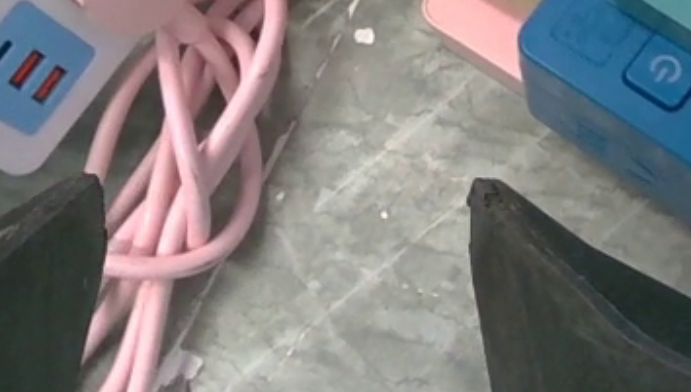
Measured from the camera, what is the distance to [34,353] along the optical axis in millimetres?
114

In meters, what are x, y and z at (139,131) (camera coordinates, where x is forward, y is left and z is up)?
(0.305, 0.075, 0.024)

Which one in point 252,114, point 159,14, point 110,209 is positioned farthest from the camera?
point 110,209

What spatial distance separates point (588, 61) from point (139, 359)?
168 millimetres

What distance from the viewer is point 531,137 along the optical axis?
0.27m

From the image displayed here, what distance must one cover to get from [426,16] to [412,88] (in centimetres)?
2.9

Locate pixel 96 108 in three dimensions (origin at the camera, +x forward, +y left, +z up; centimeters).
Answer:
(31.1, 9.3, 3.3)

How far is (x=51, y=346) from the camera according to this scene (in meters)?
0.12

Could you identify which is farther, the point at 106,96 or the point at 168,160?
the point at 106,96

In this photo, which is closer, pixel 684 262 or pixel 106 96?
pixel 684 262

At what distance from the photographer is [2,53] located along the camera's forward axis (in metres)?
0.23

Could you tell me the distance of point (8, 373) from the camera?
4.16 inches

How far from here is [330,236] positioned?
28.0cm

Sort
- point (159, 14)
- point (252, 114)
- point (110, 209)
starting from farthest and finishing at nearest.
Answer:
1. point (110, 209)
2. point (252, 114)
3. point (159, 14)

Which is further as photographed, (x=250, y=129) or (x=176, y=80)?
(x=250, y=129)

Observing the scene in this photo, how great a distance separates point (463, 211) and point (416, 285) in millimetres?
27

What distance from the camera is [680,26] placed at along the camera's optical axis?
160 mm

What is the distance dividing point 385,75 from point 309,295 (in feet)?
0.25

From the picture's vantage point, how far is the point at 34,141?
0.25 metres

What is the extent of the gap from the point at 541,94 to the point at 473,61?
0.217 feet

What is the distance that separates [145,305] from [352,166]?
0.08m

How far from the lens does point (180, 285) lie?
0.29 metres

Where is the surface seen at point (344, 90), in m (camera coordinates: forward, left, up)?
(0.284, 0.001, 0.036)
